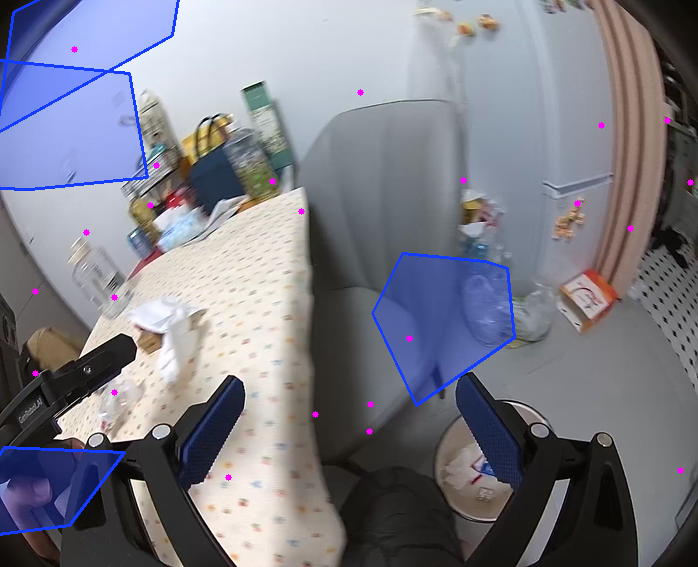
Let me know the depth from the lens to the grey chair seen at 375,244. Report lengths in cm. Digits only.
63
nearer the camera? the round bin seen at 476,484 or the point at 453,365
round bin seen at 476,484
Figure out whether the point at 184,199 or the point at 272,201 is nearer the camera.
point at 272,201
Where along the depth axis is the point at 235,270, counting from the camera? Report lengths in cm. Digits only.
41
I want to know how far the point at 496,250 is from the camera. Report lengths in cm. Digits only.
95
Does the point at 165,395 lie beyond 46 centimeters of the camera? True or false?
False
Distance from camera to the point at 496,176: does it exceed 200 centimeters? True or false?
False
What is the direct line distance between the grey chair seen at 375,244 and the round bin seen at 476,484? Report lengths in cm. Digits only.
65
